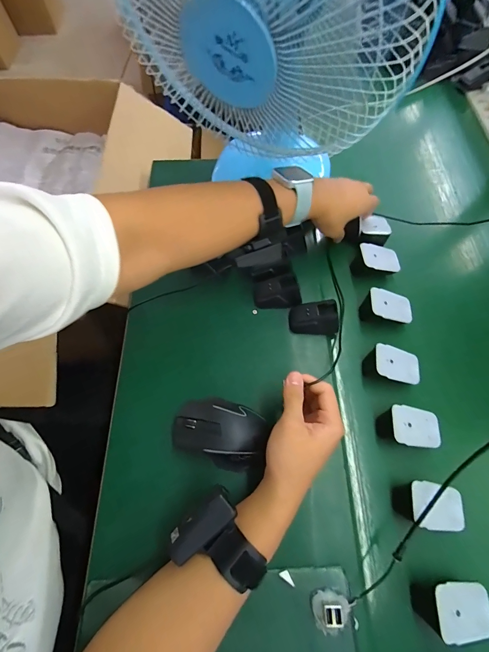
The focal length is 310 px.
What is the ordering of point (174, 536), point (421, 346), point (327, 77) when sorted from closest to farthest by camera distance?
point (174, 536) → point (327, 77) → point (421, 346)

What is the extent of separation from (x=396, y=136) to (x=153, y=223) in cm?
90.4

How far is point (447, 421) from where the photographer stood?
22.85 inches

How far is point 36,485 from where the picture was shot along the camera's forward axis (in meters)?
0.395

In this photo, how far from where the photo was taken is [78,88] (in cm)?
68.0

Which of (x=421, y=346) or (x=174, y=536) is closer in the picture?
(x=174, y=536)

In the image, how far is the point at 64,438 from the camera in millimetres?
481

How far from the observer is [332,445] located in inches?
12.71

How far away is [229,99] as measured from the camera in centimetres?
33.2

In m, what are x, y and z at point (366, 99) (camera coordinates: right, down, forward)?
(0.153, -0.283, 0.382)

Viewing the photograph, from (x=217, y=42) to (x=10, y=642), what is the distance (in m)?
0.533

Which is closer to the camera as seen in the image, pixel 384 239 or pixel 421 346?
pixel 384 239

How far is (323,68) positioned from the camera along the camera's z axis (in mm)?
370

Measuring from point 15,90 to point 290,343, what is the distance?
2.735 feet

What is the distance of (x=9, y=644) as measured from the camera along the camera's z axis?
0.238 m

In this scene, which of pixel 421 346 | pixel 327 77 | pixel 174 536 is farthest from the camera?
pixel 421 346

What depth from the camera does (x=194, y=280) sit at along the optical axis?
465 mm

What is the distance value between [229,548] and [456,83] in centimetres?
101.2

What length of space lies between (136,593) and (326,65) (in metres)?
0.610

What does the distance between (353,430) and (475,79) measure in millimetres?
839

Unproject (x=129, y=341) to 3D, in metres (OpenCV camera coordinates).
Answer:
(-0.175, 0.023, 0.464)

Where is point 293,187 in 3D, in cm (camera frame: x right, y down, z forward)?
(5.8, -16.5, 36.4)

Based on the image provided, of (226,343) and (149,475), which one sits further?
(226,343)
